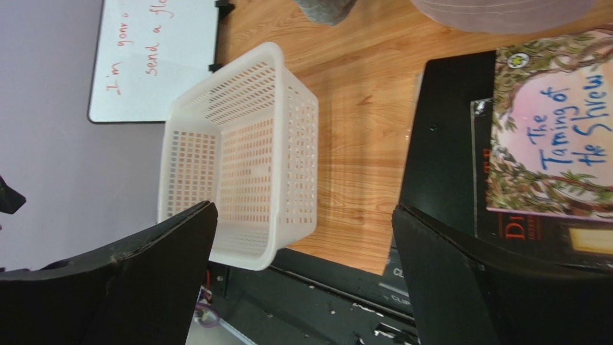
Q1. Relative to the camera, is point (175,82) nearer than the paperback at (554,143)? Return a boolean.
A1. False

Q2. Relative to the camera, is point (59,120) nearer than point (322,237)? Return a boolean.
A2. False

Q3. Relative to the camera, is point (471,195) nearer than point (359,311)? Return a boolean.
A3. True

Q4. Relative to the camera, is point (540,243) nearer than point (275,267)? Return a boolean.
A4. True

